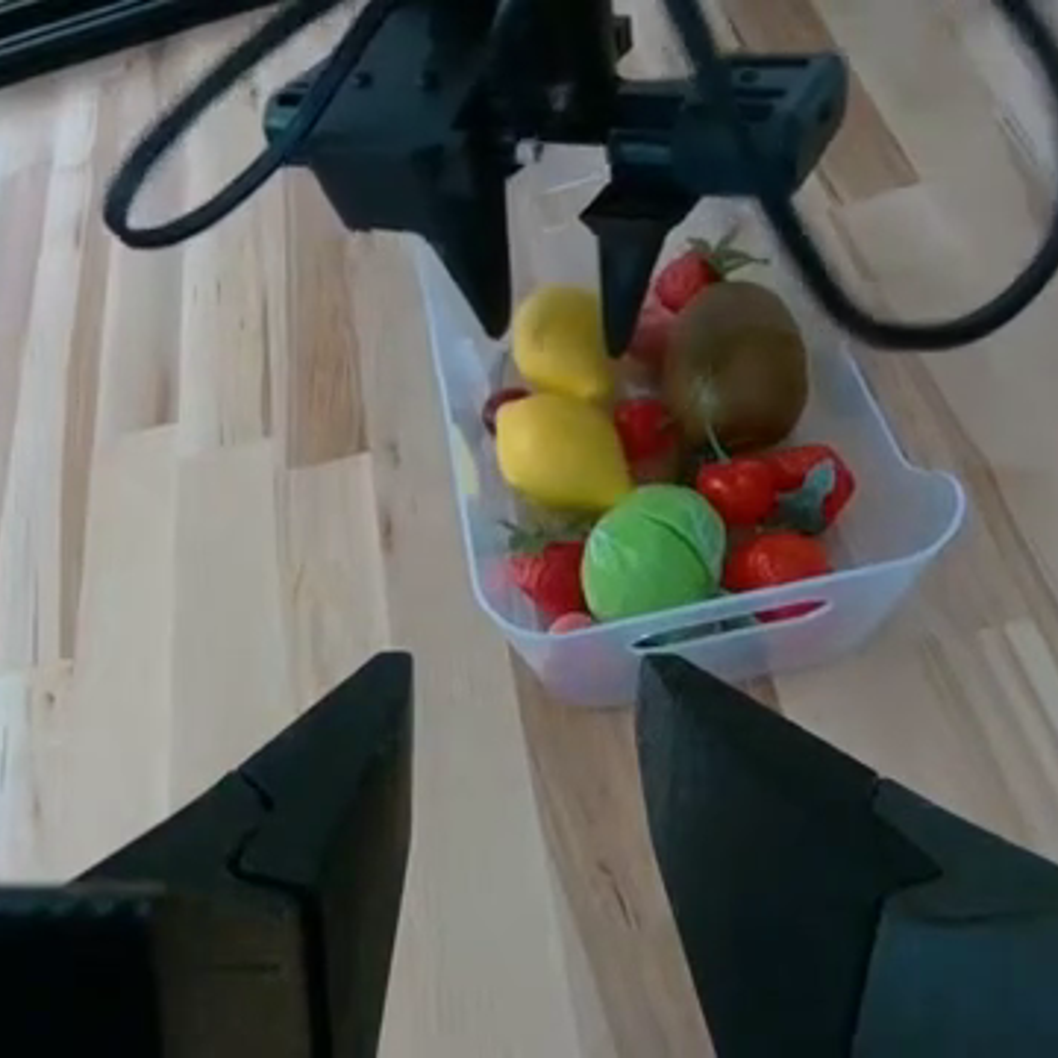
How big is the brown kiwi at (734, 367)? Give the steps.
Physical size: about 6.1 cm
Opposite edges: (734, 283), (734, 448)
Size in pixels = 448 - 283 = 165 px
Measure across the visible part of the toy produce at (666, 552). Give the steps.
Physical size: about 4.3 cm
Opposite edges: (586, 552), (721, 552)
Size in pixels = 721 - 586 = 135 px
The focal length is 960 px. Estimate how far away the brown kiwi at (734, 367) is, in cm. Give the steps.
Depth = focal length * physical size / size in pixels = 960 * 6.1 / 165 = 35.5 cm
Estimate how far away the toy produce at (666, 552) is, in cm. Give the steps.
Depth = focal length * physical size / size in pixels = 960 * 4.3 / 135 = 30.6 cm
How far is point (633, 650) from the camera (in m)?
0.290
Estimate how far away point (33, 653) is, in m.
0.394
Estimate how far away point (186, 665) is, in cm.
37.6
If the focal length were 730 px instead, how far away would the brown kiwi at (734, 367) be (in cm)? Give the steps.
Depth = focal length * physical size / size in pixels = 730 * 6.1 / 165 = 27.0 cm
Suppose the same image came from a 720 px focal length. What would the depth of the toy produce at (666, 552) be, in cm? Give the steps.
Depth = focal length * physical size / size in pixels = 720 * 4.3 / 135 = 22.9 cm
